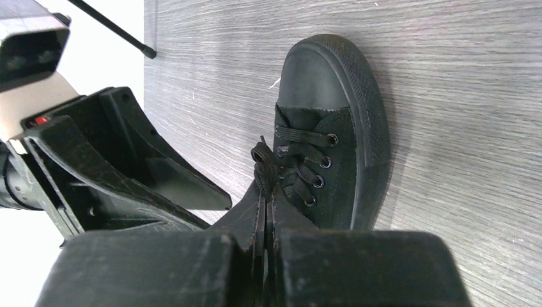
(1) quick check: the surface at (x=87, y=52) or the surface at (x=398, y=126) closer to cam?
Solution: the surface at (x=398, y=126)
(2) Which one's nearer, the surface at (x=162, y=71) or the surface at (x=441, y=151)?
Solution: the surface at (x=441, y=151)
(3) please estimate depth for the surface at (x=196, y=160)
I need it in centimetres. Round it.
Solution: approx. 43 centimetres
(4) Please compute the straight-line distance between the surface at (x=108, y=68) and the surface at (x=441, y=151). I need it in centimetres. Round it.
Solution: approx. 66 centimetres
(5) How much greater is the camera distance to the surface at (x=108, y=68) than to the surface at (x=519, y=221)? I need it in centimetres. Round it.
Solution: approx. 46 centimetres
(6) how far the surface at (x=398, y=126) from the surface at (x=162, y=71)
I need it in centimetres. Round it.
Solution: approx. 44 centimetres
